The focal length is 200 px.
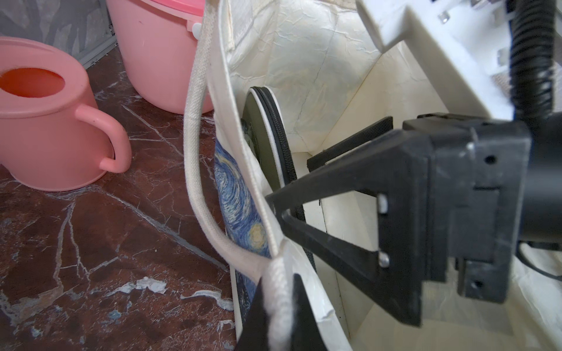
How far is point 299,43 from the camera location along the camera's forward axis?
214mm

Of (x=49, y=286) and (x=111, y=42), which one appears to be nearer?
(x=49, y=286)

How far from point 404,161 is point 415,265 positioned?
0.037 meters

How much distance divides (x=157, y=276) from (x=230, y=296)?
90mm

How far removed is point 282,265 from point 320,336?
0.095ft

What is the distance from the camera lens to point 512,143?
6.3cm

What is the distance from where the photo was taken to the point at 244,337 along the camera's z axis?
61 mm

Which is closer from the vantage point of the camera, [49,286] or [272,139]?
[272,139]

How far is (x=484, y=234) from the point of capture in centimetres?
7.2

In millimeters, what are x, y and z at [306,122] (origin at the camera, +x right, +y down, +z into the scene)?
(43, -77, 318)

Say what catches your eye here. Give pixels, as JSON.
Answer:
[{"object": "rope handle", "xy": [195, 121]}]

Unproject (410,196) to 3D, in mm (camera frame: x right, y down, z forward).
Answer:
(45, 7, 68)

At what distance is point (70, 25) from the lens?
1.229ft

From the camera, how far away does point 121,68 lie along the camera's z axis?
0.368 metres

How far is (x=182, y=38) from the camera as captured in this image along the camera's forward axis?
0.794 ft

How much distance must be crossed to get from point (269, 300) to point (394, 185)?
0.201 ft

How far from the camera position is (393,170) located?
69 millimetres

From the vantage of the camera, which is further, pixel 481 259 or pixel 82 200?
pixel 82 200
